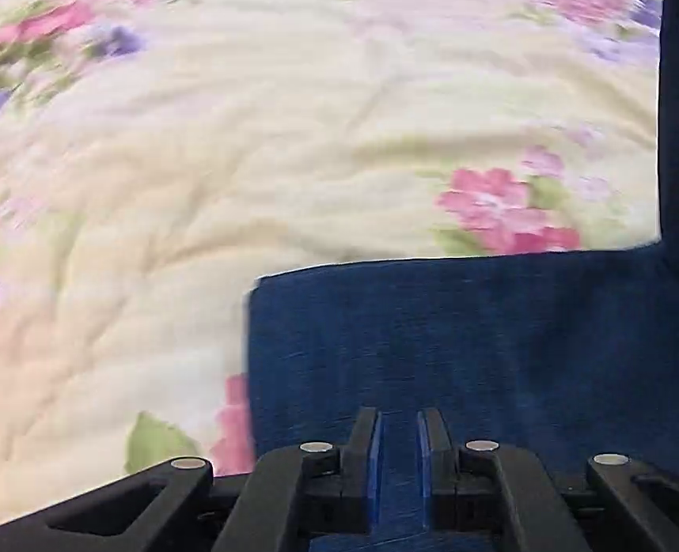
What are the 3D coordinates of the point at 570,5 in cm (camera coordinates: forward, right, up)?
(59.5, 26.0, 31.6)

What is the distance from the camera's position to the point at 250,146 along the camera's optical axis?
41.7cm

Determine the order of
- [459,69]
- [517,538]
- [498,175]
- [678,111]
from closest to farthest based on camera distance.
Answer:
[517,538] < [678,111] < [498,175] < [459,69]

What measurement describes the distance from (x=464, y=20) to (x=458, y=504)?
56.6 centimetres

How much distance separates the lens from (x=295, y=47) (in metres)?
0.521

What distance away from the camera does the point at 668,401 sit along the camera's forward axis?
0.272 m

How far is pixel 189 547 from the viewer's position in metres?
0.081

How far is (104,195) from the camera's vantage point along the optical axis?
0.383 m

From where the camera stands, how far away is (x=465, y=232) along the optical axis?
0.363 m

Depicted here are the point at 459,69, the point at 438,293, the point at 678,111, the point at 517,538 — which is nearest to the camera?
the point at 517,538

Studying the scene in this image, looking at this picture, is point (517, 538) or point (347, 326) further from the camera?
point (347, 326)

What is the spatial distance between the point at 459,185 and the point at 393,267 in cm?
9.5

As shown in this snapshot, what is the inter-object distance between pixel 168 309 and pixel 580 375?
8.87 inches

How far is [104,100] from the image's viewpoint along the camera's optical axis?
465mm

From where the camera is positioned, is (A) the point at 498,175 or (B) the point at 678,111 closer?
(B) the point at 678,111

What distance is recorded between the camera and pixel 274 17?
1.875 feet

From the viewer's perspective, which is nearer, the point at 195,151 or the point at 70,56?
the point at 195,151

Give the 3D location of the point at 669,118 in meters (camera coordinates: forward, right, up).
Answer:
(0.270, 0.173, 0.085)

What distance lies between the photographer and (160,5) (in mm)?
613

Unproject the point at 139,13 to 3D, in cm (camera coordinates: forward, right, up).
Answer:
(59.5, -23.2, 29.4)

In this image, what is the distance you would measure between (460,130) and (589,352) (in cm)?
20.5

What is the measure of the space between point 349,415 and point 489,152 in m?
0.237

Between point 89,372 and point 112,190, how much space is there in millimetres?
146
